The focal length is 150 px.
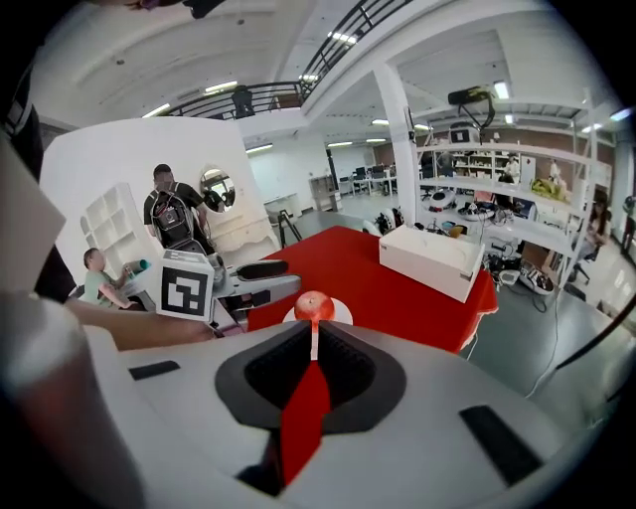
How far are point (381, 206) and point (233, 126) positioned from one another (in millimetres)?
4188

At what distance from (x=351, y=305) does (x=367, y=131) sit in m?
6.89

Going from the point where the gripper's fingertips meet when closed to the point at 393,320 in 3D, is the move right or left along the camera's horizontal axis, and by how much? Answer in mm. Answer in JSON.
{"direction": "right", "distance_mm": 159}

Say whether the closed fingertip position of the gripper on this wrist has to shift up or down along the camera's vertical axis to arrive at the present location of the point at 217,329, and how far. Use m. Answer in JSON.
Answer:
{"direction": "down", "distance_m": 0.047}

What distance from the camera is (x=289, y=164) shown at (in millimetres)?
4263

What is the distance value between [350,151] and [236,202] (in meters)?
5.45

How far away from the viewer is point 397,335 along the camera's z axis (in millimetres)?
234

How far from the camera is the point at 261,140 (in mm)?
3689

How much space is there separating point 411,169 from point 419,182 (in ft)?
0.68

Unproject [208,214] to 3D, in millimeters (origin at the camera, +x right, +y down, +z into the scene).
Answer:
(-1384, -454, 1662)

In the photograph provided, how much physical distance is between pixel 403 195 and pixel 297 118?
10.060 ft

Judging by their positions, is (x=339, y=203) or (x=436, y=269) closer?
(x=436, y=269)

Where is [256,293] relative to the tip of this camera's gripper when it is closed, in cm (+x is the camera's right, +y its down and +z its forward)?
(-6.9, 0.3, 7.4)

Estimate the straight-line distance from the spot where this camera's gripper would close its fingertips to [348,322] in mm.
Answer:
214

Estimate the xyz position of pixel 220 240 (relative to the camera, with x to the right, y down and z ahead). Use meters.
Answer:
(-1.094, -0.108, 1.543)

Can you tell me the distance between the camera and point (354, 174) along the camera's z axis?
5713 mm

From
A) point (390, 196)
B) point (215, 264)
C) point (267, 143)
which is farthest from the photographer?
point (390, 196)

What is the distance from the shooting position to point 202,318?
0.450 ft

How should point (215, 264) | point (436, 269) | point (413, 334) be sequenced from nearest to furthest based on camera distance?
1. point (215, 264)
2. point (413, 334)
3. point (436, 269)

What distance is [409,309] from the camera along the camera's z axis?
0.888ft

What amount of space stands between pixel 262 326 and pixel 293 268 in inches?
9.54

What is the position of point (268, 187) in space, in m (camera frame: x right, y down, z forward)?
(-1.434, -1.889, 4.259)

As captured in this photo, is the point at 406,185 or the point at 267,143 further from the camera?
the point at 267,143

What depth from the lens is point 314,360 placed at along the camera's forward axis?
0.23 metres

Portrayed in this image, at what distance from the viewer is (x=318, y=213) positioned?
445.5 centimetres

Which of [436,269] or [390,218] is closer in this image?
[436,269]

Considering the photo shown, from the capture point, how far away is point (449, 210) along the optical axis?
5.167ft
